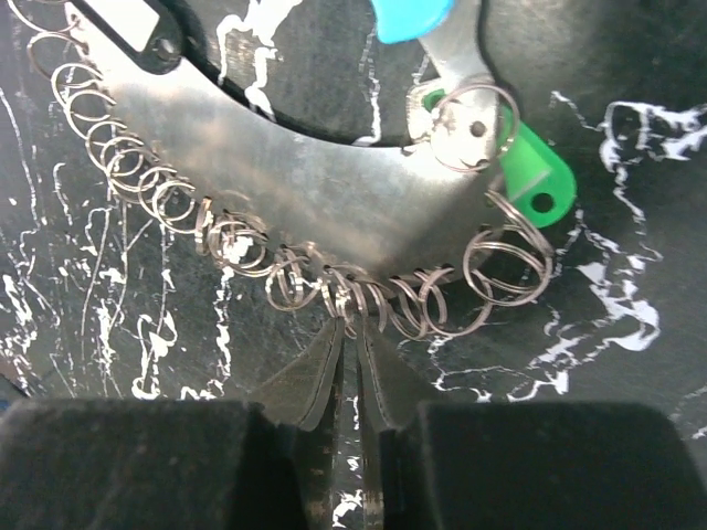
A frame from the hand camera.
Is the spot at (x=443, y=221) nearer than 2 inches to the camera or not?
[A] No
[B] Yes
[A] No
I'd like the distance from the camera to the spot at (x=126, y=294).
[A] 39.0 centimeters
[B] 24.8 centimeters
[B] 24.8 centimeters
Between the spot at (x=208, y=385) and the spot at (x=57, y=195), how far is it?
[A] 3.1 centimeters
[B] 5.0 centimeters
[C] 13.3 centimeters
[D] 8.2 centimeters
[C] 13.3 centimeters
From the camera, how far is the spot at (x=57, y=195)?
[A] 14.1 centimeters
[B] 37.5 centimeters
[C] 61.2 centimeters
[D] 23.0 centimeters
[D] 23.0 centimeters
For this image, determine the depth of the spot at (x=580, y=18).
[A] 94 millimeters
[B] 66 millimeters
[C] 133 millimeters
[A] 94 millimeters
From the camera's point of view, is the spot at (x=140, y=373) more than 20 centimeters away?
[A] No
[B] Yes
[B] Yes
